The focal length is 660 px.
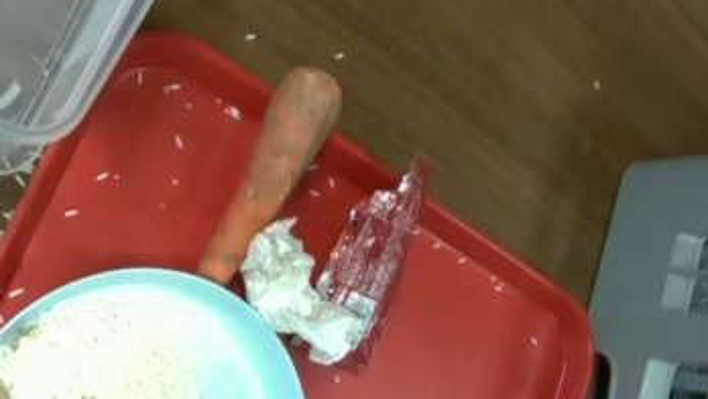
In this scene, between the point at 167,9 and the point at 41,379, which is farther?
the point at 167,9

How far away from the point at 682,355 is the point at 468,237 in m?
0.166

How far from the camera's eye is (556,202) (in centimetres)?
52.1

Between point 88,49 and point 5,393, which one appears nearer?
point 88,49

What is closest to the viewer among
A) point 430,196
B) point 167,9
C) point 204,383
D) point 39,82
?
point 39,82

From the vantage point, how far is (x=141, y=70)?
33.6 centimetres

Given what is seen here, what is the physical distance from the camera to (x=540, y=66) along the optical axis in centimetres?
52.5

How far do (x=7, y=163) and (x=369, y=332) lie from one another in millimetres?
214

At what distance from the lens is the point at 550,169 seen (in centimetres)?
52.0

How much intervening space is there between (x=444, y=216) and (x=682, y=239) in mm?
194

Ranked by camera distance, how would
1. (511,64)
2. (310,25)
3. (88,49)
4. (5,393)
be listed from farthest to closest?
(511,64), (310,25), (5,393), (88,49)

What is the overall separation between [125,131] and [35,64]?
0.052 meters

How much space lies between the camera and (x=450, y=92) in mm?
469

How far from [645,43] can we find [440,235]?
291mm

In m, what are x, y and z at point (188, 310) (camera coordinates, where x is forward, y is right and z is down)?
(0.328, -0.085, 0.057)

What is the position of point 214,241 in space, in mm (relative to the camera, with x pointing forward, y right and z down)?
(333, -72, 21)

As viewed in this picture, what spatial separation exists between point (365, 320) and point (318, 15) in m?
0.186

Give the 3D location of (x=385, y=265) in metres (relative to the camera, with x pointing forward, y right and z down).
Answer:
(0.383, 0.017, 0.038)

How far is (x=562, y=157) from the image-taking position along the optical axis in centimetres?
53.0

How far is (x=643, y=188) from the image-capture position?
55.1cm

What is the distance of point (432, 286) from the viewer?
436mm

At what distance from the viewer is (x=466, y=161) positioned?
0.472 m

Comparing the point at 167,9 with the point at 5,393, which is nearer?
the point at 5,393
